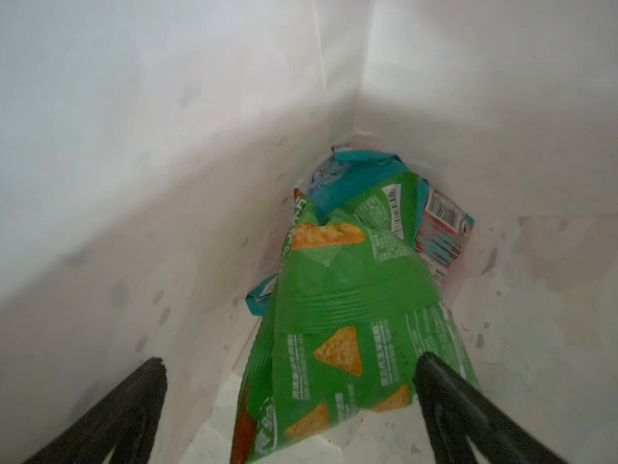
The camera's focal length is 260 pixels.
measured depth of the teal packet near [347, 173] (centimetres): 16.2
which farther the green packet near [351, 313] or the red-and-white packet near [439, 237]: red-and-white packet
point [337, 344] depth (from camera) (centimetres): 11.1
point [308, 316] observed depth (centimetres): 11.1
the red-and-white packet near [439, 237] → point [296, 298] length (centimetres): 12.8
